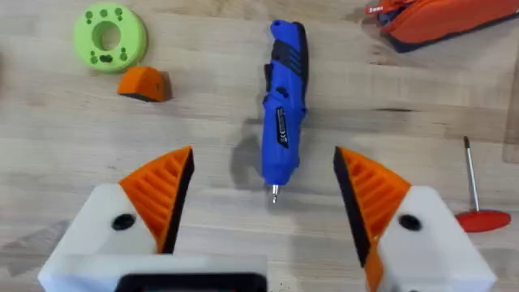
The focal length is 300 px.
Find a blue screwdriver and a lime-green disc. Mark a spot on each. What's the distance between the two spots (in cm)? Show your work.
Blue screwdriver: pixel (287, 67), depth ≈ 35.7 cm
Lime-green disc: pixel (105, 15), depth ≈ 38.3 cm
Gap in the image plane ≈ 24.4 cm
Depth gap = 38.3 − 35.7 = 2.6 cm
Straight-line distance = √(gap in the image plane² + depth gap²) = √(24.4² + 2.6²) = 24.5 cm
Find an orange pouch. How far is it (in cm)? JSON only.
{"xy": [420, 23], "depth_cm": 32.5}
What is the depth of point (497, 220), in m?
0.385
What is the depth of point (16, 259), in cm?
40.9
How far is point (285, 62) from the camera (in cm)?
35.7
